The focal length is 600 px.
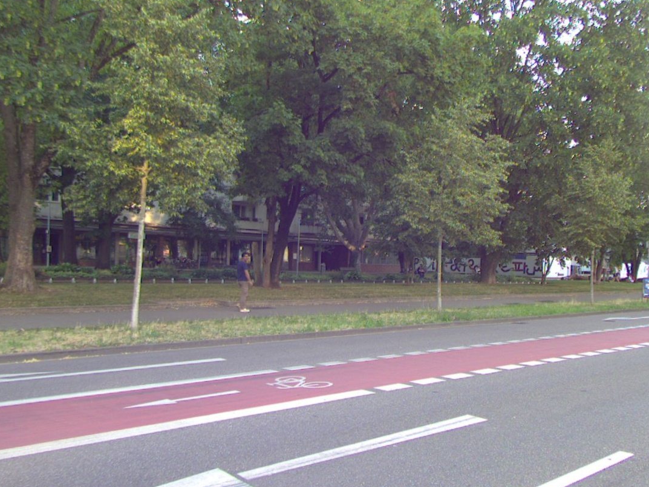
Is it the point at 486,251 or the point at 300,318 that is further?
the point at 486,251

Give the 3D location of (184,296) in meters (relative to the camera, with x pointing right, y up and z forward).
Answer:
(-4.53, -1.63, 19.20)

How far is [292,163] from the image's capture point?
703 inches

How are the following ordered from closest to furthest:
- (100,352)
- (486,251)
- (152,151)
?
1. (100,352)
2. (152,151)
3. (486,251)

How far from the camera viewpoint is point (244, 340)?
40.1ft

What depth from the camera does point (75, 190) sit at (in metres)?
12.5

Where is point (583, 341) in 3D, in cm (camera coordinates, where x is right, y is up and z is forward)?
(555, -202, 1298)

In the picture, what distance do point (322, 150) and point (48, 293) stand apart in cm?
890

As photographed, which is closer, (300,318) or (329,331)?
(329,331)

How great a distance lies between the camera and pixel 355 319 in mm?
15669

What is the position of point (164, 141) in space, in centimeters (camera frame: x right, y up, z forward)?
(-319, 194, 1194)

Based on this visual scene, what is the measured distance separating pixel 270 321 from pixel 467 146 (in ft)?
26.5

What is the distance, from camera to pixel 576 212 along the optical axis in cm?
2641

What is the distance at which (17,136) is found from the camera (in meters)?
18.0

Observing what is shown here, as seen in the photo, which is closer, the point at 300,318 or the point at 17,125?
the point at 300,318

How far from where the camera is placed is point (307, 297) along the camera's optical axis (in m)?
21.5

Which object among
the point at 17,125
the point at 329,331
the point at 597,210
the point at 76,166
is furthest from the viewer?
the point at 597,210

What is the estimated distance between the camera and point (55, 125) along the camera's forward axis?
39.8 feet

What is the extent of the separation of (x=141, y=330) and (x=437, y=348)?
591 cm

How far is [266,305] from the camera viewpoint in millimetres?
19194

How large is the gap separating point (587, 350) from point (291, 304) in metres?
10.4

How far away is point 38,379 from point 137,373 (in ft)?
4.17

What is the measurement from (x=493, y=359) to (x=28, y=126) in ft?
47.1
